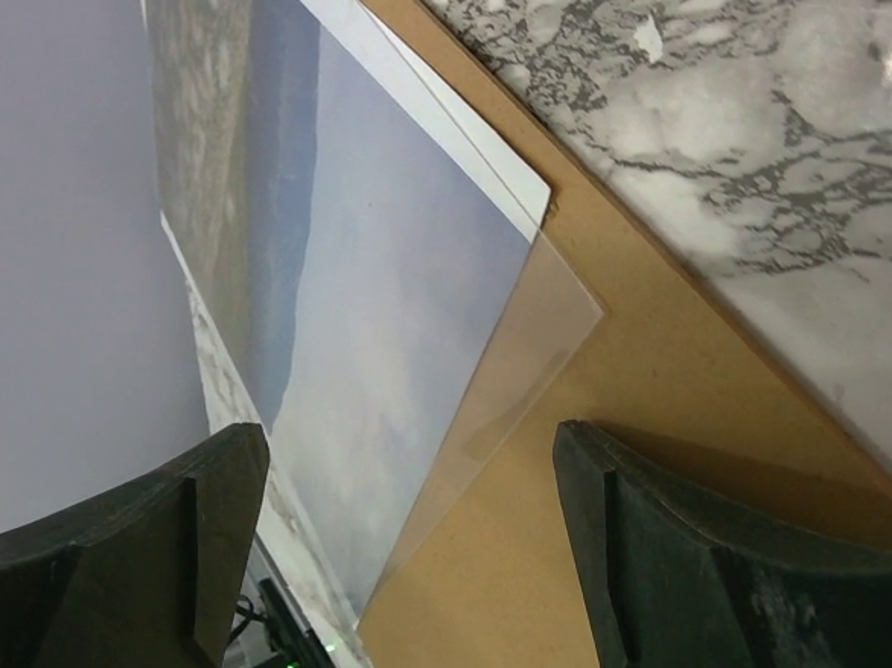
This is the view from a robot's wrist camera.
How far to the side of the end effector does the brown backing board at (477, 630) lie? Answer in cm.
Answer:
Right by 2.2 cm.
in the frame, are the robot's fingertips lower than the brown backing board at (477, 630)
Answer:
No.
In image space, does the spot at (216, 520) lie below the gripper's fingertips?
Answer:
Yes.
